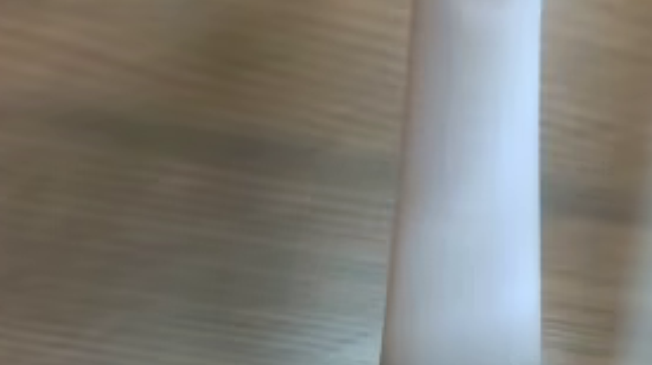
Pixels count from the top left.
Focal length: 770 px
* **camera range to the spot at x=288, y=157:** 214 mm
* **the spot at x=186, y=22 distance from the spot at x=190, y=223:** 55 mm
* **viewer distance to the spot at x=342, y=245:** 221 mm
